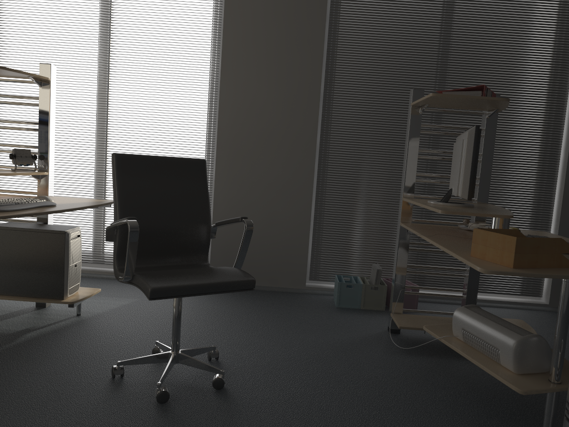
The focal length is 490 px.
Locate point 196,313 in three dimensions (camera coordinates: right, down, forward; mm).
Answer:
(-597, 676, 3341)

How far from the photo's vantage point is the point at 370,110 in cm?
397

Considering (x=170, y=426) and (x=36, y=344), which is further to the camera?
(x=36, y=344)

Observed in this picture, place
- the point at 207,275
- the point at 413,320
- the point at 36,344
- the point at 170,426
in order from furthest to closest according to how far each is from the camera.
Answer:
the point at 413,320, the point at 36,344, the point at 207,275, the point at 170,426

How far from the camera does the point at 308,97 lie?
12.8 ft

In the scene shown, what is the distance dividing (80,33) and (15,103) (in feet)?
3.67

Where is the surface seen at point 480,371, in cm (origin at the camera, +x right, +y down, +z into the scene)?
(107, 86, 269)

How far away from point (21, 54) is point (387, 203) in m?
3.27

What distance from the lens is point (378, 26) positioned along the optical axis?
3.90 meters

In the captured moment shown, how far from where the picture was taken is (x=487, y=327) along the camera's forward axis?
2126 millimetres

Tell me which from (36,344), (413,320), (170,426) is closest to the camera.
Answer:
(170,426)

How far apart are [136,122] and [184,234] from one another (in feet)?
6.51

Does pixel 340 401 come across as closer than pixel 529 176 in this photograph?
Yes

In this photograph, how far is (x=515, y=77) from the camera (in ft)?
12.9

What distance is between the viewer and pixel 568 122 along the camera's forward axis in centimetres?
395

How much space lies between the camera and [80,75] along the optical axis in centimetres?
410

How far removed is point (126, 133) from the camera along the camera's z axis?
4015 mm

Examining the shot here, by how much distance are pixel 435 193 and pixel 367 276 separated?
34.9 inches

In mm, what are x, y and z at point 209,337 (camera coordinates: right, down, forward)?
(-444, 733, 2907)

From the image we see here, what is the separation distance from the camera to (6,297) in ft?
9.71

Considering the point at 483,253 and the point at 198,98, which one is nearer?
the point at 483,253

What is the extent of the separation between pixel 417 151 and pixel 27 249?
2.45 meters

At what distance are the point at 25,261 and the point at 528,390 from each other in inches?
108
